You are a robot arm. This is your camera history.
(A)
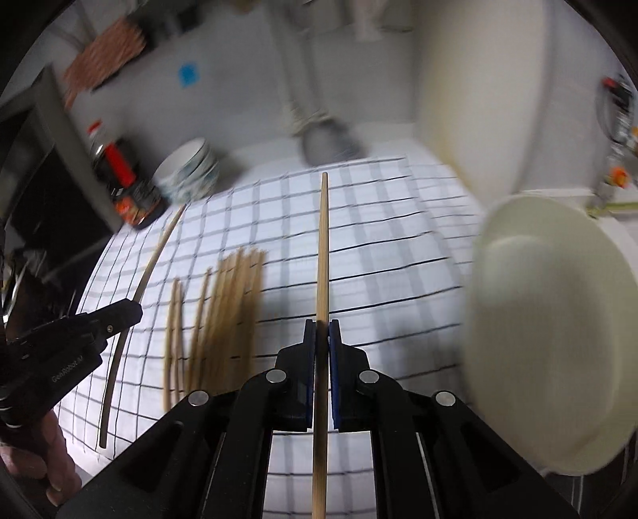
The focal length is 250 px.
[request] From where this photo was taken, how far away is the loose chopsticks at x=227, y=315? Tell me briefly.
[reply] Approximately 259 mm.
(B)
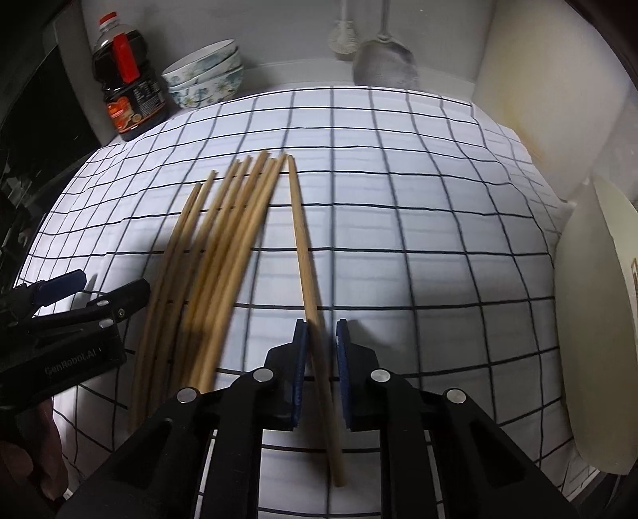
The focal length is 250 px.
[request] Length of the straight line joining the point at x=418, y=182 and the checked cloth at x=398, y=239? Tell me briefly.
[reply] approx 66 mm
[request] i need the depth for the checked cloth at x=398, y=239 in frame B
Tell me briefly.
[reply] Roughly 158 mm.
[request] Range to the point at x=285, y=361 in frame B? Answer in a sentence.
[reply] Its depth is about 87 mm.
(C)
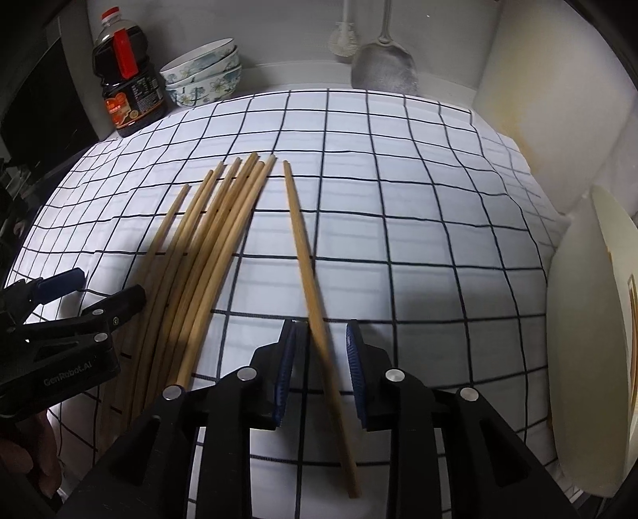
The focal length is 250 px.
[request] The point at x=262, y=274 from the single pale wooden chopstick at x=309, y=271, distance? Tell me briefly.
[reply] Around 28 mm, point to point.
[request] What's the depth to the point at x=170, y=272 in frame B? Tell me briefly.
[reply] Around 150 mm.
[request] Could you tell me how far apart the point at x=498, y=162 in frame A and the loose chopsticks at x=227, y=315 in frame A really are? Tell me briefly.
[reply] Best guess: 386 mm.
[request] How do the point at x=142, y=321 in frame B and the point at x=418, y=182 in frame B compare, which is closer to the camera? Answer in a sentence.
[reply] The point at x=142, y=321 in frame B is the nearer one.
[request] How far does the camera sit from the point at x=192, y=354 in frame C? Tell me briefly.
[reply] Maybe 118 mm.
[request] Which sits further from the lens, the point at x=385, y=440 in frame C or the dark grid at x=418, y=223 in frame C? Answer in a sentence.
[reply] The dark grid at x=418, y=223 in frame C lies farther out.
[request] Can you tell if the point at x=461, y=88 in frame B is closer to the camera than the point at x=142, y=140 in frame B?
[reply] no
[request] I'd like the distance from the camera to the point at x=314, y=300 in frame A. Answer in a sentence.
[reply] The point at x=314, y=300 in frame A sits about 258 mm away.
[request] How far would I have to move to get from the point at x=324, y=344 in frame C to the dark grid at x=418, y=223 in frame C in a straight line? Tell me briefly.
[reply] Straight line: 109 mm.
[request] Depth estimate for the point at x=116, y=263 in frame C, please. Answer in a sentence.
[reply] It's 150 mm away.
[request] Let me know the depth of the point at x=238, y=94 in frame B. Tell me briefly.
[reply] Around 299 mm.
